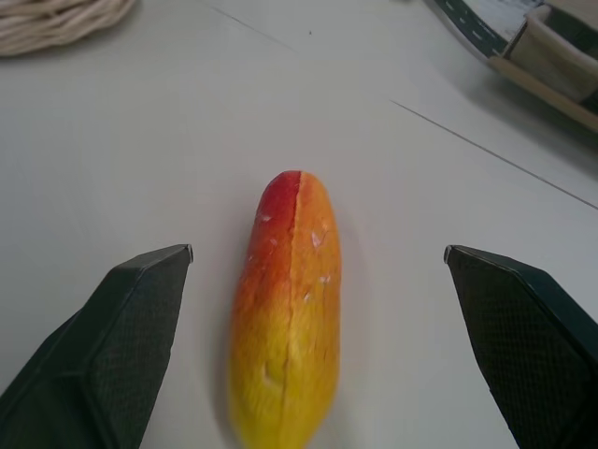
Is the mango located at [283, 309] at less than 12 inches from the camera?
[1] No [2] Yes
[2]
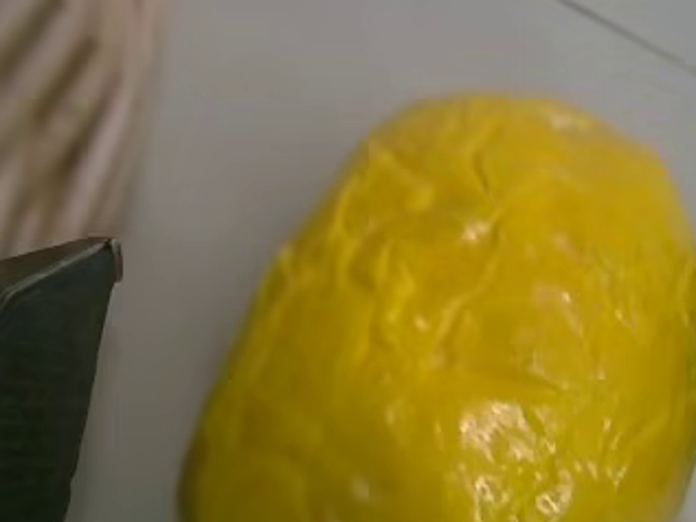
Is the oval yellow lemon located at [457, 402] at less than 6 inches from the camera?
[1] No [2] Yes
[2]
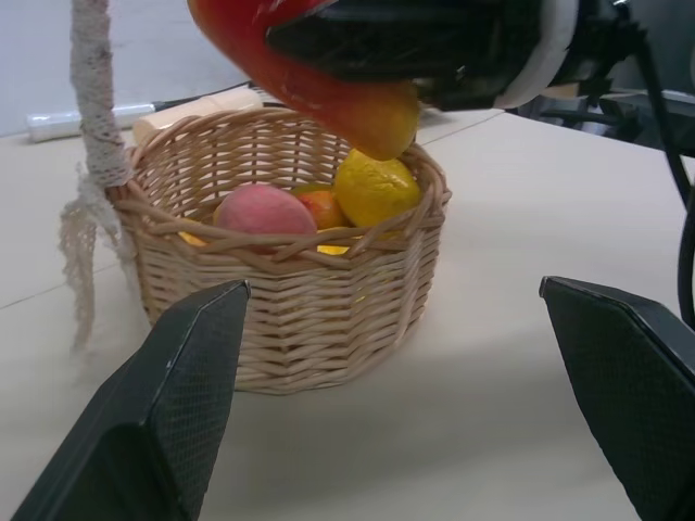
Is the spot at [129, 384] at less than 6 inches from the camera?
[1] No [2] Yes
[2]
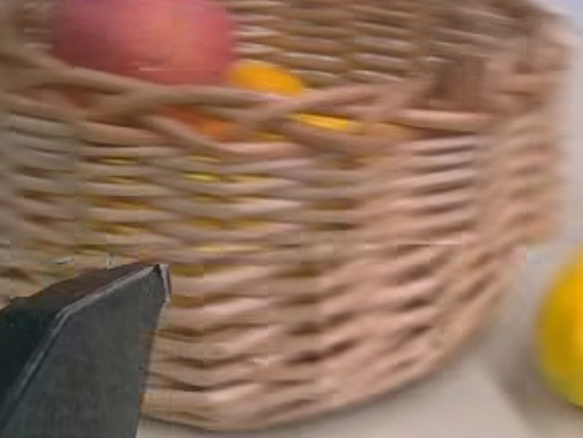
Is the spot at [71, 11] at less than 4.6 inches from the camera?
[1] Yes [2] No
[2]
